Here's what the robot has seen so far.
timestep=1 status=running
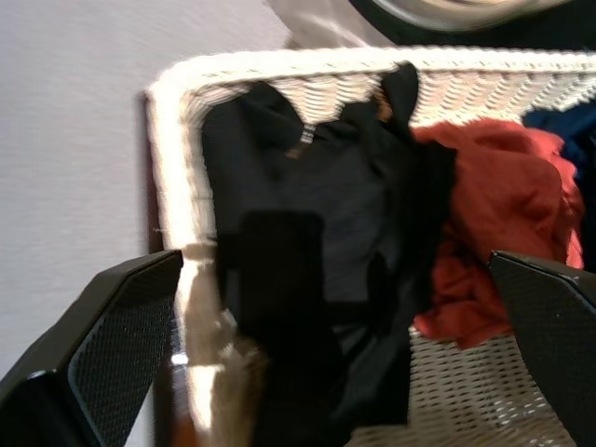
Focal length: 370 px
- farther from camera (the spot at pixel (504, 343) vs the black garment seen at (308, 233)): the spot at pixel (504, 343)
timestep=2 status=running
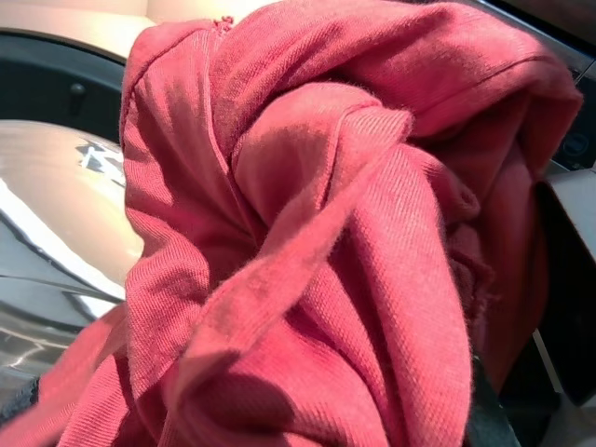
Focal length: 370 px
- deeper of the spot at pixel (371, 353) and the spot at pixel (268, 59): the spot at pixel (268, 59)
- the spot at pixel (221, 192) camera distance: 0.094m
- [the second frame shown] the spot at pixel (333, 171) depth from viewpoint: 0.072m
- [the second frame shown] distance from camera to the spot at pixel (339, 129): 0.073m
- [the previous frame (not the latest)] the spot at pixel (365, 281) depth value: 0.251m
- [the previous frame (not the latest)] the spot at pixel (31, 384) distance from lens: 0.057m
